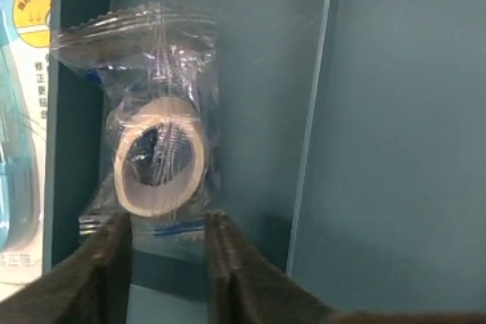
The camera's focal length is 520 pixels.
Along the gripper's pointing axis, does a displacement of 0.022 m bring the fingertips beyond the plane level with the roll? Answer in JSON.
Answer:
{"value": true}
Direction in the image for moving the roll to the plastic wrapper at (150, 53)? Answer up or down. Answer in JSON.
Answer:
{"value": "up"}
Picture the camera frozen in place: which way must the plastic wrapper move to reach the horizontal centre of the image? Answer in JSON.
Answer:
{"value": "right"}
